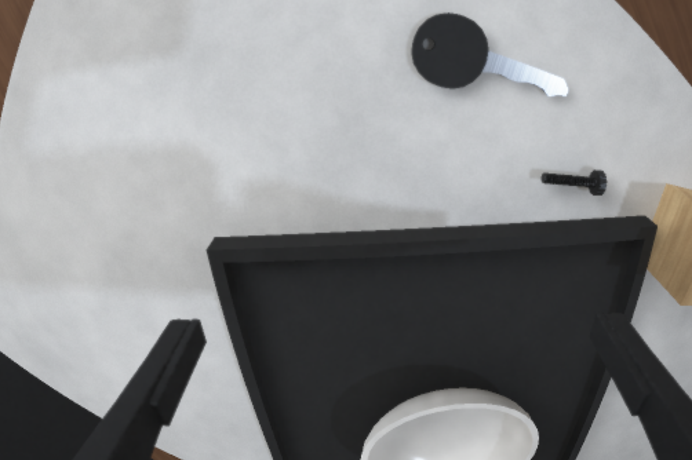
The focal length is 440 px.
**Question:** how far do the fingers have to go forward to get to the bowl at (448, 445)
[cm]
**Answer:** About 5.4 centimetres, forward only.

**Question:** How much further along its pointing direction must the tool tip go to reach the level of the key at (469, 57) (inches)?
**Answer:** Approximately 2.4 inches.

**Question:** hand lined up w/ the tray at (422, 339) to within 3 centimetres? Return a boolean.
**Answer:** False

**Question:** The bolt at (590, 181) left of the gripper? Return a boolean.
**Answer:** False

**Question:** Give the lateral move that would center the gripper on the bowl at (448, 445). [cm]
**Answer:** Around 3.0 centimetres to the right.

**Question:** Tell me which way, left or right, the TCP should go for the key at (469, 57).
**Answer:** Right, that's it.

